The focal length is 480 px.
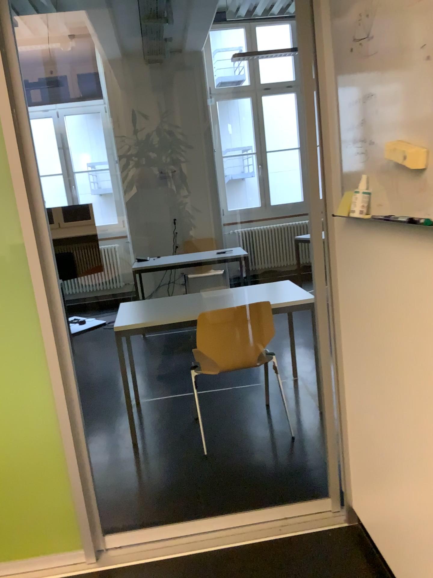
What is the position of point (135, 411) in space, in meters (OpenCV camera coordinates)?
(-0.54, 0.86, 3.23)

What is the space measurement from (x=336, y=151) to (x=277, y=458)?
5.35 ft

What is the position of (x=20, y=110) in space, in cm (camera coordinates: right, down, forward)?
(-67, -59, 166)

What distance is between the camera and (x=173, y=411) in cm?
320

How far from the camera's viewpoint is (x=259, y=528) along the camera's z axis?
6.57 ft

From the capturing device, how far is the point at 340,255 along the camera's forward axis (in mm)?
1774

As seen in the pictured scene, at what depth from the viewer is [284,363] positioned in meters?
3.57

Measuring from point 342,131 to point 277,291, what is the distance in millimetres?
1455

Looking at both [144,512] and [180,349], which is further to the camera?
[180,349]

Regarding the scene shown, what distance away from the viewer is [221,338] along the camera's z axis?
257 centimetres

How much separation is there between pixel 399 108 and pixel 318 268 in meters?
0.85

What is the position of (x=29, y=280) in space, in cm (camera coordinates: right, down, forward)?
(-67, -1, 172)

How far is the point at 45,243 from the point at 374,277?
1139mm

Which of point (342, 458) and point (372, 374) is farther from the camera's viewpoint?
point (342, 458)

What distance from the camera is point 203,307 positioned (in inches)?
115

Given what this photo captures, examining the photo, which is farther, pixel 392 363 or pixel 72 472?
pixel 72 472

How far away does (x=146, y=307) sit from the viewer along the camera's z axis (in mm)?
2979

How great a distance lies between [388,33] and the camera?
3.82 ft

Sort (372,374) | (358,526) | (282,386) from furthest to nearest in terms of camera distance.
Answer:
(282,386) → (358,526) → (372,374)

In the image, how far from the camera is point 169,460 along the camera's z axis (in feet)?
8.59

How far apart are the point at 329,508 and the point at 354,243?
117 cm

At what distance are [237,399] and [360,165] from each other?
86.2 inches

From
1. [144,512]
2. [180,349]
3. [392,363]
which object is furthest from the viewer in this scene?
[180,349]
